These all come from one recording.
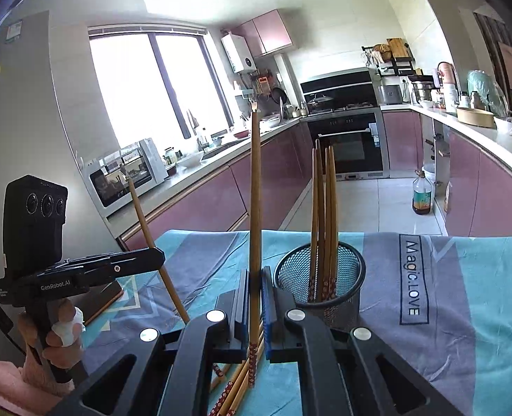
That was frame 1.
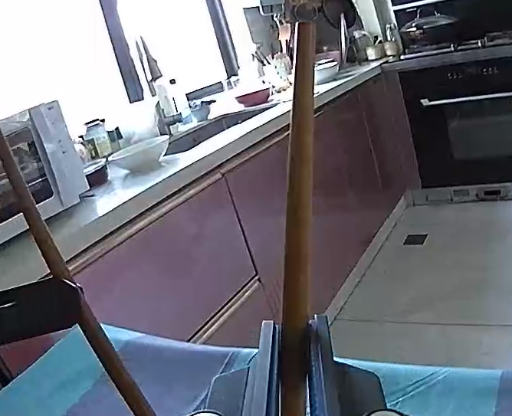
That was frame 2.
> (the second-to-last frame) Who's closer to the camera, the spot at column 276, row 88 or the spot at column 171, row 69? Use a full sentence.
Measured from the camera, the closer of the spot at column 276, row 88 and the spot at column 171, row 69 is the spot at column 171, row 69.
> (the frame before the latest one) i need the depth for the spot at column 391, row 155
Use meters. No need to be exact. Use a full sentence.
The spot at column 391, row 155 has a depth from the camera of 1.9 m.
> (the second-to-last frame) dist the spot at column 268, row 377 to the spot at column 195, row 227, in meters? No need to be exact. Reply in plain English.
Straight-line distance, the spot at column 268, row 377 to the spot at column 195, row 227: 0.8 m.
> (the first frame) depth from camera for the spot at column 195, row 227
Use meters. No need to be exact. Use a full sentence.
The estimated depth of the spot at column 195, row 227 from the camera is 0.9 m.
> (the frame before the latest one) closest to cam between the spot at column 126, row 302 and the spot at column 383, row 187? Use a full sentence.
Of the spot at column 126, row 302 and the spot at column 383, row 187, the one in front from the camera's view is the spot at column 126, row 302.
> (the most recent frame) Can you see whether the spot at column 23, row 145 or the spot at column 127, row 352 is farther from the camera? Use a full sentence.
Checking the spot at column 23, row 145 against the spot at column 127, row 352, the farther from the camera turns out to be the spot at column 23, row 145.
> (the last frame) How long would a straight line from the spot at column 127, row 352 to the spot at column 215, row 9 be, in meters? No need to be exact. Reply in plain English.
Straight-line distance, the spot at column 127, row 352 to the spot at column 215, row 9: 2.2 m.
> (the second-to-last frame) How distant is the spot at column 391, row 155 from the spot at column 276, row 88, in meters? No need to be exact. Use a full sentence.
Measured point to point, the spot at column 276, row 88 and the spot at column 391, row 155 are 1.7 m apart.
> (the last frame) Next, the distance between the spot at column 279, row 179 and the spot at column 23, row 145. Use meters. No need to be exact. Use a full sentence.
The 3D distance between the spot at column 279, row 179 and the spot at column 23, row 145 comes to 0.8 m.
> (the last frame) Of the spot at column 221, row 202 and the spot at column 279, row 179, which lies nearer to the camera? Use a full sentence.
For the spot at column 221, row 202 versus the spot at column 279, row 179, closer to the camera is the spot at column 221, row 202.
